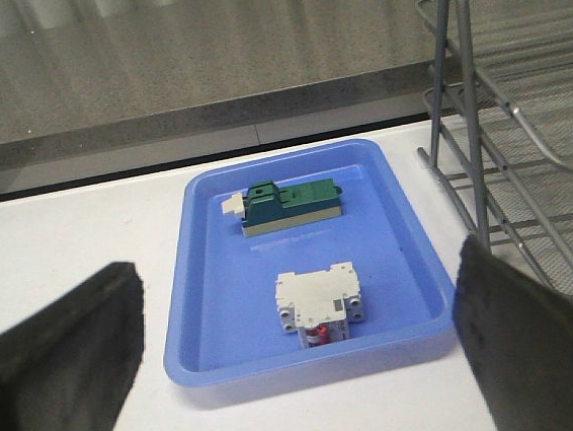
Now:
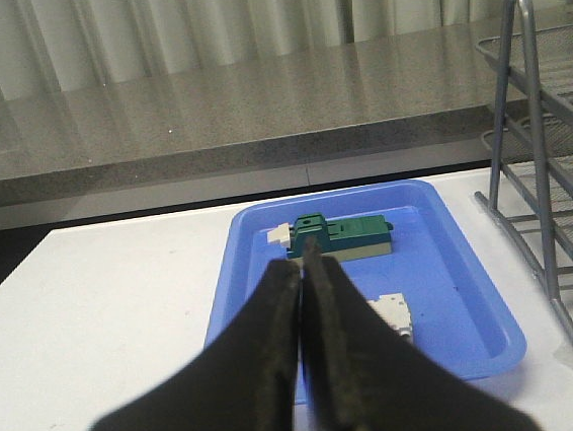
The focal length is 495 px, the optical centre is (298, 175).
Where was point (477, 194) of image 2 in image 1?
[419, 150]
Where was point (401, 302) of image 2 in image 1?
[351, 270]
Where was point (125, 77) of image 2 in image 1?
[54, 23]
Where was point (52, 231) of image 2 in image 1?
out of view
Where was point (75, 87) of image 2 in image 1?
[0, 35]
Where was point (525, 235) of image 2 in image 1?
[461, 192]
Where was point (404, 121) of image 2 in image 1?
[349, 79]
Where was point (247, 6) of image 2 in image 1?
out of view
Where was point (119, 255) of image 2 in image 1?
[74, 228]
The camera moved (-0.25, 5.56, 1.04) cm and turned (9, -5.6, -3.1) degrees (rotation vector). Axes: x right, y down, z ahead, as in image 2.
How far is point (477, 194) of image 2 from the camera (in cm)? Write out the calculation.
Match in image 1: (419, 150)
Lens distortion: small
With the camera's turn undone = (419, 150) rotated by (-9, 5.6, 3.1) degrees = (472, 237)
Parallax in y = 237 - 194 = 43 px
Pixels from centre = 237 - 175 = 62 px
Depth = (focal length * move down - pixels from centre * move ahead) / parallax = (495 * 5.56 - 62 * 1.04) / 43 = (2752.2 - 64.48) / 43 = 2687.72 / 43 = 62.5 cm
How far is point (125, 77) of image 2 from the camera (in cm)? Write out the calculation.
Match in image 1: (54, 23)
Lens distortion: small
With the camera's turn undone = (54, 23) rotated by (-9, 5.6, 3.1) degrees = (125, 99)
Parallax in y = 99 - 77 = 22 px
Pixels from centre = 99 - 175 = -76 px
Depth = (focal length * move down - pixels from centre * move ahead) / parallax = (495 * 5.56 - (-76) * 1.04) / 22 = (2752.2 - (-79.04)) / 22 = 2831.24 / 22 = 128.7 cm
